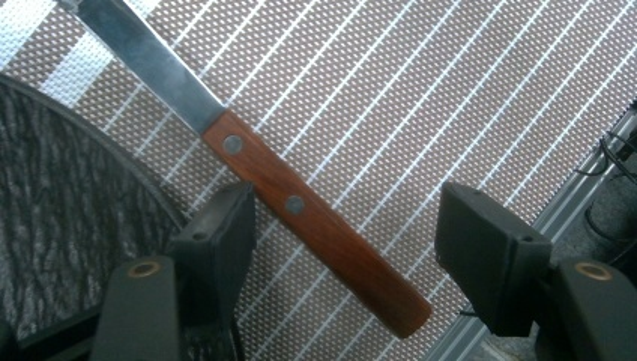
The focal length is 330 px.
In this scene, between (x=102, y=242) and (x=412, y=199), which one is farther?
(x=412, y=199)

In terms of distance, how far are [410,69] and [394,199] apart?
47 millimetres

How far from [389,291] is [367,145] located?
2.04 inches

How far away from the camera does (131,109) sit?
0.107 m

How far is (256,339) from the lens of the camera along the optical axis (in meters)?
0.119

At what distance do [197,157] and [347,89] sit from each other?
0.187 feet

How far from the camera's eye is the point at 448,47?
0.118 metres

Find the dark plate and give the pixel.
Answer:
(60, 203)

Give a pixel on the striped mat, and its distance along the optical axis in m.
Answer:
(419, 97), 0.118 m

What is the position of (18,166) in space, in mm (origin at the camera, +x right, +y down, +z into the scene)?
(-85, -4, 92)

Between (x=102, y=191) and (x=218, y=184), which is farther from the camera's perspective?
(x=218, y=184)

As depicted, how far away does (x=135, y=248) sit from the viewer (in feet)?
0.317

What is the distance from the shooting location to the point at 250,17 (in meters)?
0.109

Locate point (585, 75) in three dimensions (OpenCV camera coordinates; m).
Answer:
(0.102, -0.040, 0.124)

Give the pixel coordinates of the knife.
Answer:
(301, 215)

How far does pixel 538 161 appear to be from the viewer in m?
0.125

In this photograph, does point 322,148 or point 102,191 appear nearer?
point 102,191

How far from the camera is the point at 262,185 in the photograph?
10.8 cm

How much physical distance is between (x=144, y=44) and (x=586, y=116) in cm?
16.2

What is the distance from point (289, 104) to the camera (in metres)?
0.113
